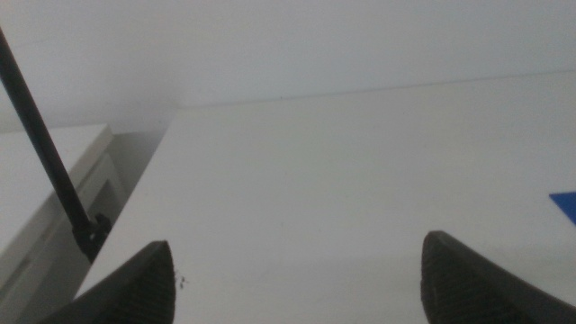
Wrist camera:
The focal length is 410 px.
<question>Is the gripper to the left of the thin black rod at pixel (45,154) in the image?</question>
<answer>no</answer>
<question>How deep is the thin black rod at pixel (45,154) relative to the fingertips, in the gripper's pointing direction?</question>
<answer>about 32 cm</answer>
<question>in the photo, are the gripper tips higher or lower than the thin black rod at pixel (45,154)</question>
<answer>lower</answer>
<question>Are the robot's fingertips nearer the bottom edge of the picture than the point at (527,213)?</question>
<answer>yes</answer>
